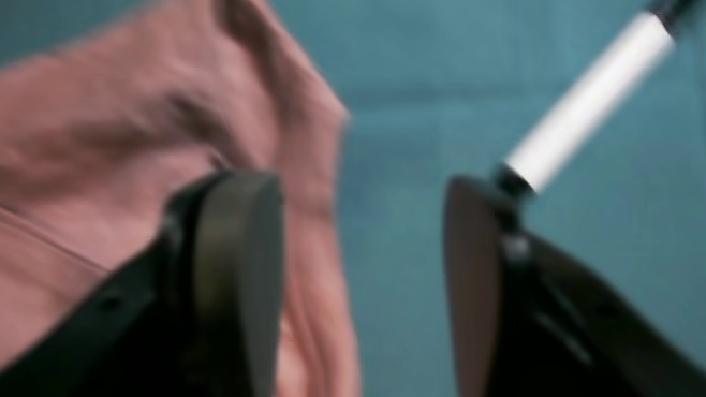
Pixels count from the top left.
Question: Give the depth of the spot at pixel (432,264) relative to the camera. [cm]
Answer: 26.1 cm

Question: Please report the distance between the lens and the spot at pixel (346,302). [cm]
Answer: 24.6 cm

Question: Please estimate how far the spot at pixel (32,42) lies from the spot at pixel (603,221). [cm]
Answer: 27.5 cm

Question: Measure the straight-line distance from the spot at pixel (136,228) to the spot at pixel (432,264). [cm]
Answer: 12.8 cm

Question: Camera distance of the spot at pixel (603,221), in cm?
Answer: 26.6 cm

